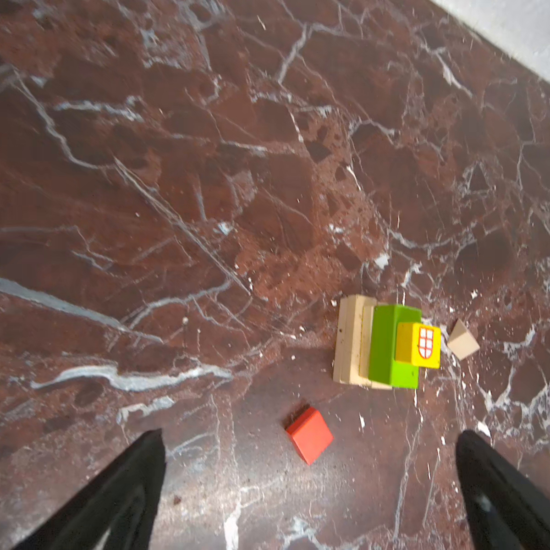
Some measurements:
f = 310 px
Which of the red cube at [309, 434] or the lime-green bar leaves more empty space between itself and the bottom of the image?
the lime-green bar
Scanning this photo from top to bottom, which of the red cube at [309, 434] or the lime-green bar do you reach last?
the red cube
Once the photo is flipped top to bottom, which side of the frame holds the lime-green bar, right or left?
right
